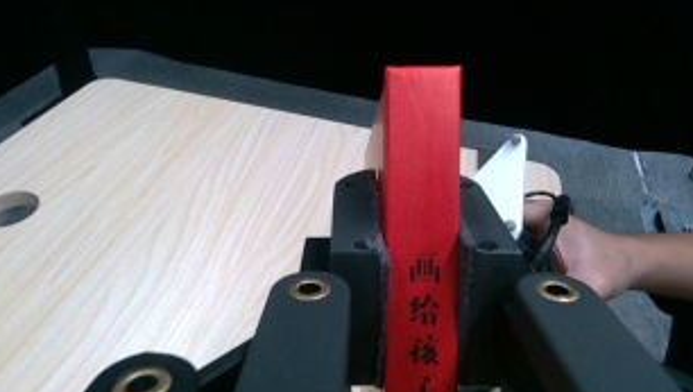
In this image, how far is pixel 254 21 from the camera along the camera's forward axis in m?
1.327

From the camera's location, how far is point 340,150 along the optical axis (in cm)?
56.4

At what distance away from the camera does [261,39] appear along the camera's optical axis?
4.442ft

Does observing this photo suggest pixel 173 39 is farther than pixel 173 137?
Yes

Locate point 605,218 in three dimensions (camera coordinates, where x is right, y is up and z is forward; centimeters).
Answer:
(80.3, -7.0, 149.8)

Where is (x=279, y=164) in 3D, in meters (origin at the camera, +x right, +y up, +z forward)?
(-0.072, 0.035, 0.538)

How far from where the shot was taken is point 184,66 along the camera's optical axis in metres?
2.046

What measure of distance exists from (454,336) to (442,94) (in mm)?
41

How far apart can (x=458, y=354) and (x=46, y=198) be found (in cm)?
49.9

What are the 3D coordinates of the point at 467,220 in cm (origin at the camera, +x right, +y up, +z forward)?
(2.1, -0.4, 8.5)

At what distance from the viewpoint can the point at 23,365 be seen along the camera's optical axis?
13.75 inches

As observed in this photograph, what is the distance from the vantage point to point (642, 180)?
1.651 m

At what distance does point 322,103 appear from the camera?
1894 millimetres

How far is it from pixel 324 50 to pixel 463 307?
51.78 inches

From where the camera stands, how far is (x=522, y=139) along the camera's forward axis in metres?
0.297

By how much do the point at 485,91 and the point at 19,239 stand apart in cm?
113.3

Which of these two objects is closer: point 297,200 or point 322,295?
point 322,295

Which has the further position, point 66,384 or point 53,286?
point 53,286

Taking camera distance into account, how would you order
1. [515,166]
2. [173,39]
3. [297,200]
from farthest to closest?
[173,39], [297,200], [515,166]

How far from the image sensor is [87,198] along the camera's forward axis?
480 millimetres

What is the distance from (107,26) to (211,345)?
4.709ft

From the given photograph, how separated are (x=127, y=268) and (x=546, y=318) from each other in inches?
16.29

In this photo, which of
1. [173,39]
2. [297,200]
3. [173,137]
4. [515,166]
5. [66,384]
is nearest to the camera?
[515,166]
